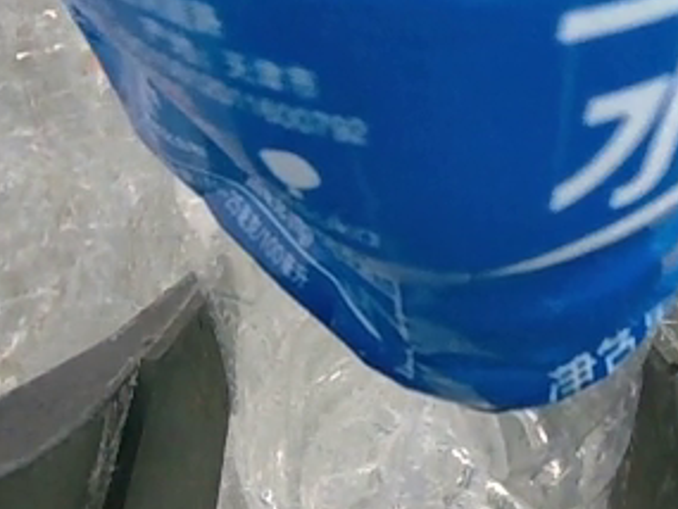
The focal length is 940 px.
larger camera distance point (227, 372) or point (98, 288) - point (98, 288)
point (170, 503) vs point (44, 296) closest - point (170, 503)
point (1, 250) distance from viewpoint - 54.2 centimeters
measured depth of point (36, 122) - 60.5 centimeters
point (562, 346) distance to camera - 8.4 centimeters
